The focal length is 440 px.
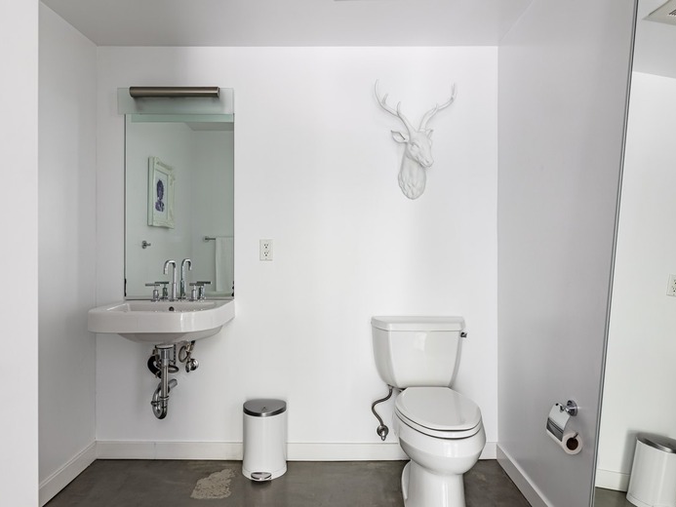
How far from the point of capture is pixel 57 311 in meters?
2.11

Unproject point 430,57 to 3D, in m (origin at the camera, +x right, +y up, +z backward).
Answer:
(0.51, 1.08, -2.41)

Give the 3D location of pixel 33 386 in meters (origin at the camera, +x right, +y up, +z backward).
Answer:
(-0.54, -0.24, -0.78)

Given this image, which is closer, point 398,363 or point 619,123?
point 619,123

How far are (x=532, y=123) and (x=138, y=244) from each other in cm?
211

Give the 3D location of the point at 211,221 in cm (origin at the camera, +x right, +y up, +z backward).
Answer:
(-70, 17, -243)

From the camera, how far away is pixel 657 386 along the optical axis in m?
1.12

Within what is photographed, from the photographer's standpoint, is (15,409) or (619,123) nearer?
(15,409)

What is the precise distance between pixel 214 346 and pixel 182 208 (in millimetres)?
787

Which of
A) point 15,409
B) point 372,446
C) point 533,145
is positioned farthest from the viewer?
point 372,446

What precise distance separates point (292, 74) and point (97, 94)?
109 centimetres

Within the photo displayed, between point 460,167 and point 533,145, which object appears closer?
point 533,145

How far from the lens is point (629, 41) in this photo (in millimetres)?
1365

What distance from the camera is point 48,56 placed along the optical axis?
204cm

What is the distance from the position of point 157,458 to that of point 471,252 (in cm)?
206

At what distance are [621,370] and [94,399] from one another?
2.48 meters

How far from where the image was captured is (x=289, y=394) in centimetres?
241

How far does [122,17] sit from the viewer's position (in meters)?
2.11

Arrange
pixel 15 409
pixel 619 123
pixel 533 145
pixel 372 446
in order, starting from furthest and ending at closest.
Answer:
1. pixel 372 446
2. pixel 533 145
3. pixel 619 123
4. pixel 15 409

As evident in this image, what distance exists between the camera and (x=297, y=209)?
7.90ft

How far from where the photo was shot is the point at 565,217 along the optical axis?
1743mm

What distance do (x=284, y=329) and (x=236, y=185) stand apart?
2.72ft

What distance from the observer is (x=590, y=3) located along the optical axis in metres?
1.58
